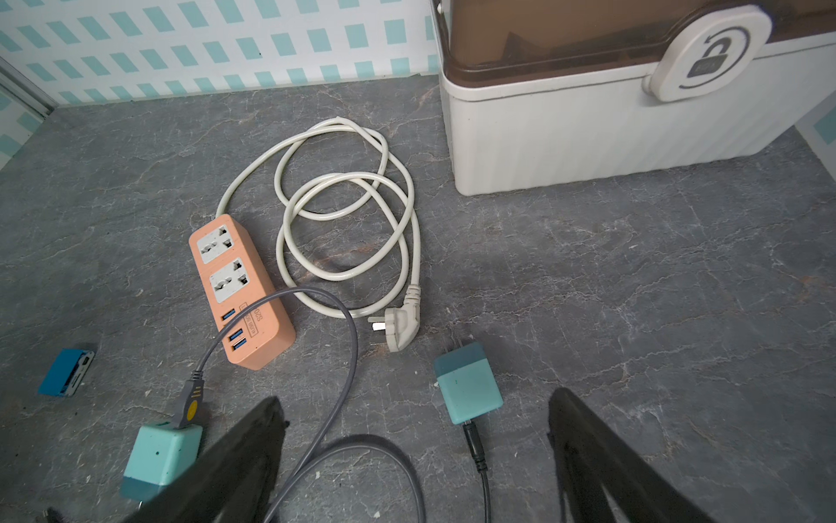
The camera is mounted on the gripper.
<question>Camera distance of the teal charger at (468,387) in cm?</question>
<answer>22.1</answer>
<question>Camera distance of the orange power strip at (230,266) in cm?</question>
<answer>29.5</answer>
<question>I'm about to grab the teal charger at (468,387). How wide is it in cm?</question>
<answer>4.1</answer>
